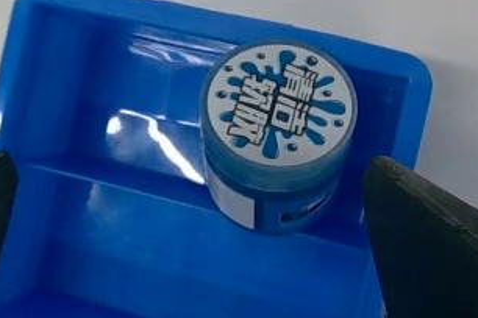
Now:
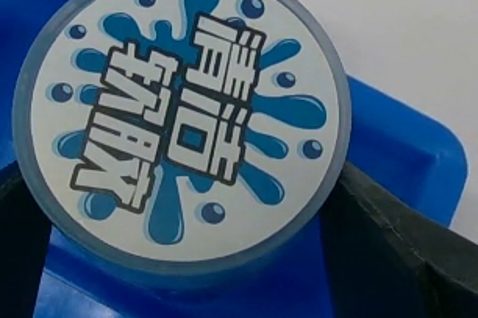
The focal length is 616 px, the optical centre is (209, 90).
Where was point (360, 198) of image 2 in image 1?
on the gripper
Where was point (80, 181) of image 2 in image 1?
moved
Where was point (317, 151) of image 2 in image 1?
moved
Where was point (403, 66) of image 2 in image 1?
out of view
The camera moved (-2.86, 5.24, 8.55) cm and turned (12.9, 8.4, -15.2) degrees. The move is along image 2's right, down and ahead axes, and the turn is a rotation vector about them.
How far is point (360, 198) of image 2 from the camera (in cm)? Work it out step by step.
In image 1: it moves with the camera, so can't triangulate
Depth by eye ≈ 10.6 cm
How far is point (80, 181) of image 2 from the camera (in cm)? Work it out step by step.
In image 1: it moved, so can't triangulate
Depth by eye ≈ 10.3 cm
